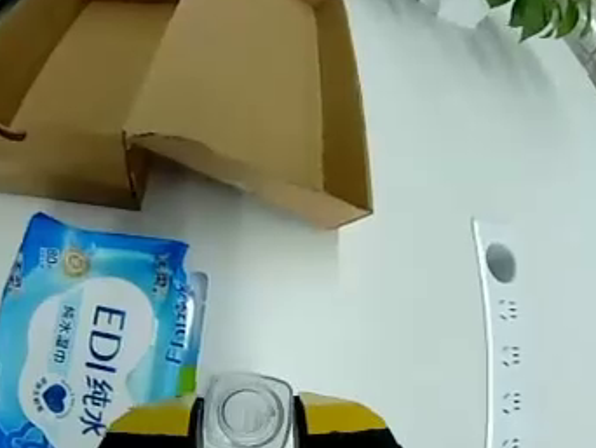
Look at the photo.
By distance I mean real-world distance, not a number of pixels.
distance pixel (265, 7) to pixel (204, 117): 18cm.
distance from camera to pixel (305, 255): 26cm.
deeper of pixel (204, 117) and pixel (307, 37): Pixel (307, 37).
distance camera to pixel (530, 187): 37cm.
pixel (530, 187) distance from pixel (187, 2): 40cm.
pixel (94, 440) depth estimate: 15cm.
